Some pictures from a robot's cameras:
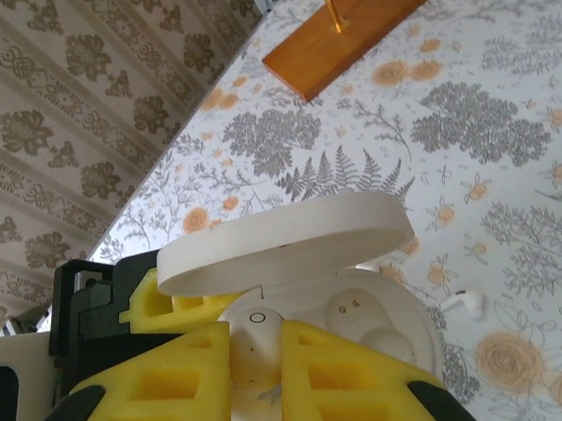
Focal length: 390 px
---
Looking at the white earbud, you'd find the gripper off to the left in this shot.
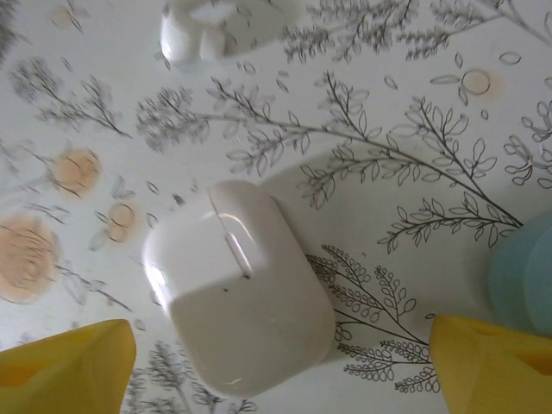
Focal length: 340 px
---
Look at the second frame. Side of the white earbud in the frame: left.
